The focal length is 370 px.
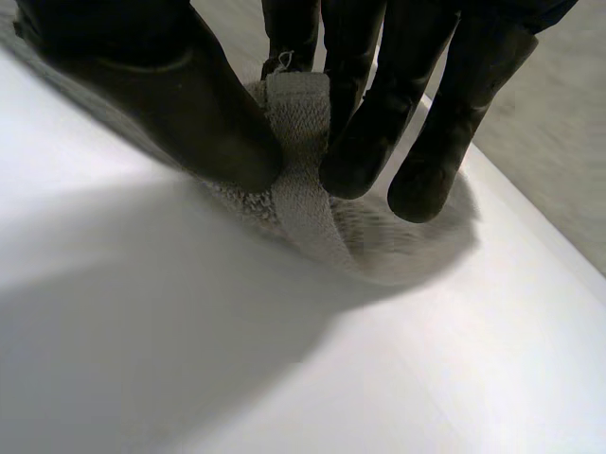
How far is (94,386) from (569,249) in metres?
0.624

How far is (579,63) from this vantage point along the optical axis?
1.716ft

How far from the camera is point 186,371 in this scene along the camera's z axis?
14.6 cm

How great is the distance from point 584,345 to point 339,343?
0.311 metres

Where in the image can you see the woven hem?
[303,161]

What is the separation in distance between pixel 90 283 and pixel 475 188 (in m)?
0.457

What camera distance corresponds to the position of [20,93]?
17.8 centimetres

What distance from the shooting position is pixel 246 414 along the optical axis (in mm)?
147

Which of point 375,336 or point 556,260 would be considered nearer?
point 375,336

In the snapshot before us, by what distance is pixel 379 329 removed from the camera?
21.3cm

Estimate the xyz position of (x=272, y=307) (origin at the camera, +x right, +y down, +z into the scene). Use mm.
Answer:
(-13, 41, 181)

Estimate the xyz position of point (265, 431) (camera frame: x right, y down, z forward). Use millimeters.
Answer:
(-13, 83, 147)

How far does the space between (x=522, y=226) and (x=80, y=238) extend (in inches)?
19.78

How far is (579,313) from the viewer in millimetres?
401

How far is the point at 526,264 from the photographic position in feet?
1.328

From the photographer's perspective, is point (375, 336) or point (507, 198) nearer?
point (375, 336)

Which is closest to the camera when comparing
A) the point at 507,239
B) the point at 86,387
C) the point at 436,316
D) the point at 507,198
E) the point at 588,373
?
the point at 86,387

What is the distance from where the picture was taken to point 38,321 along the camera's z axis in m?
0.129
